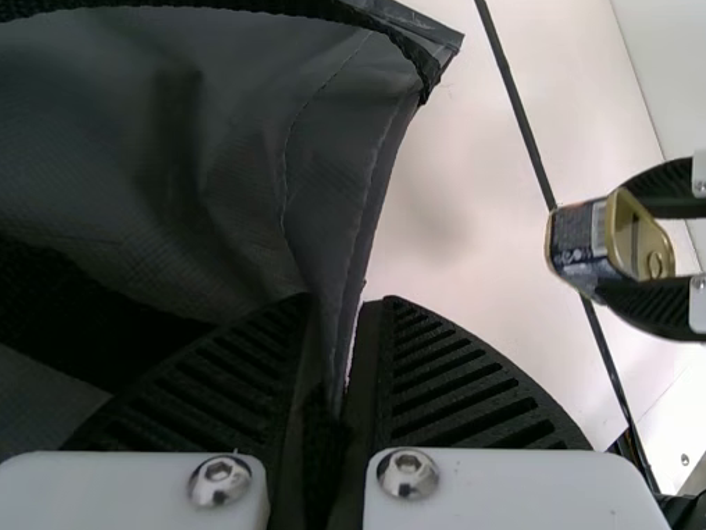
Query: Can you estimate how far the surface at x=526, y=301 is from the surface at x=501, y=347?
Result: Approximately 0.058 m
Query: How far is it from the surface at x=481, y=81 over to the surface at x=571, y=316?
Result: Approximately 0.254 m
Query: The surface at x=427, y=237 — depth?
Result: Approximately 0.450 m
